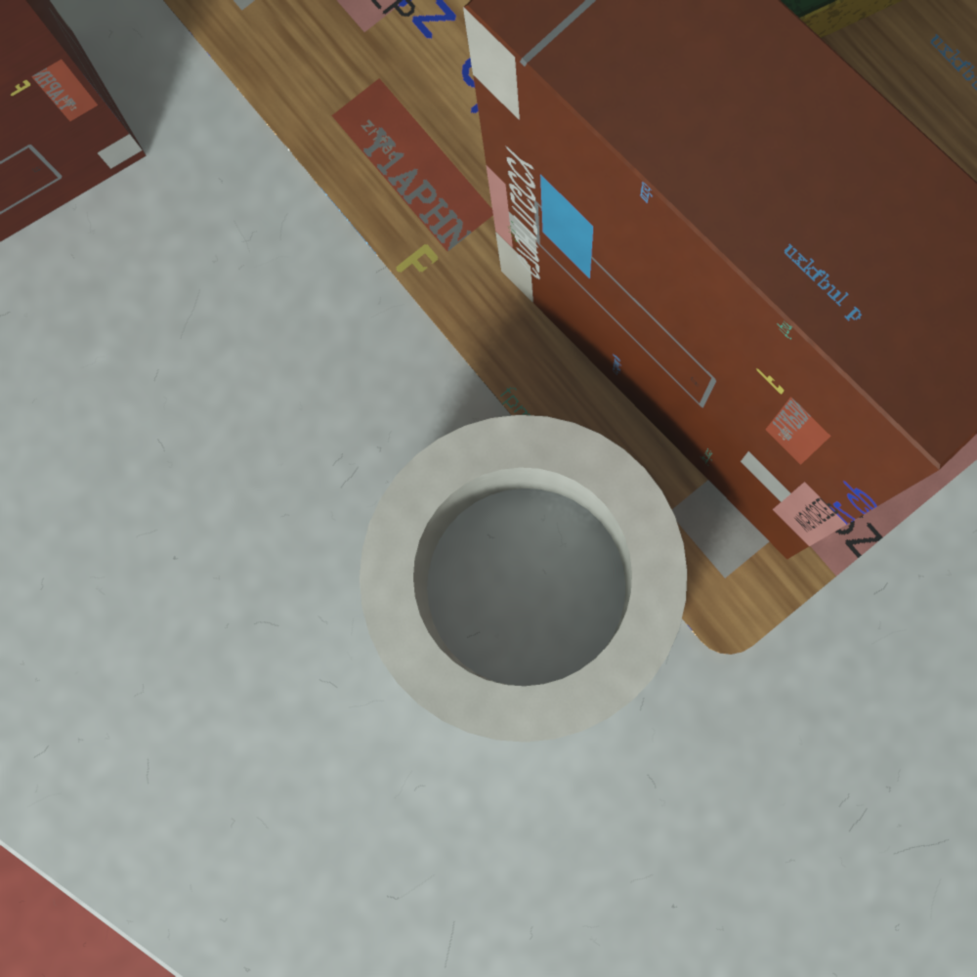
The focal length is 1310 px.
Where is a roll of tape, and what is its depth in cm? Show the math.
Pixel: (482, 475)
Endpoints: (377, 651), (669, 505)
Span in the image = sqrt((669 - 377)^2 + (651 - 505)^2) = 326 px
Real span: about 11.3 cm
Distance = focal length * real span / span in the image = 1310 * 11.3 / 326 = 45.4 cm
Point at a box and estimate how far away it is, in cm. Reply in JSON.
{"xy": [737, 243], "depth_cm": 30.7}
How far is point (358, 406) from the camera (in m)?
0.520
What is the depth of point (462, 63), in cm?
53.7
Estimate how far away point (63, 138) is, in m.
0.497
